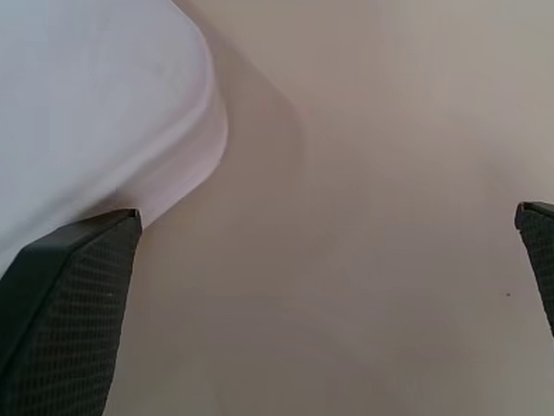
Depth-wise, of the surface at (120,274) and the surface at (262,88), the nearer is the surface at (120,274).
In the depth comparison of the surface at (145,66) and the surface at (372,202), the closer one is the surface at (145,66).
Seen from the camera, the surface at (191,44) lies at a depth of 10.2 cm.
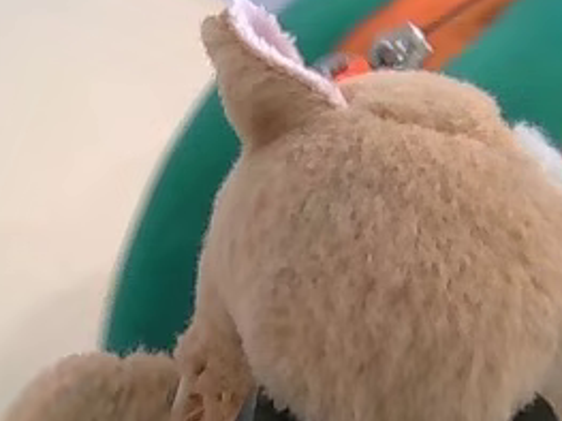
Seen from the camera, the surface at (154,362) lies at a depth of 11.3 cm.
